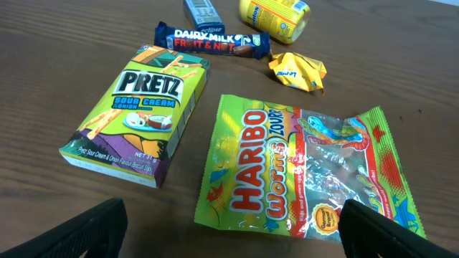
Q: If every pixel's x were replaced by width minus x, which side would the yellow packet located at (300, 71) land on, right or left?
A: left
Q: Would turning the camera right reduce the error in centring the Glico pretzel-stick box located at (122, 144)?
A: no
